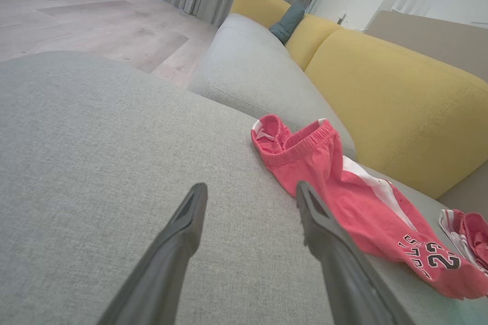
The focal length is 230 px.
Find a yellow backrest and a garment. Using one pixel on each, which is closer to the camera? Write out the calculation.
Yellow backrest: at (425, 116), depth: about 61.6 cm
Garment: at (386, 225), depth: about 27.8 cm
Compare the depths: 27.8 < 61.6
Answer: garment
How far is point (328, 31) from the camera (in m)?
1.498
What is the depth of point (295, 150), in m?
0.262
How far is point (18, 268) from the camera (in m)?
0.125
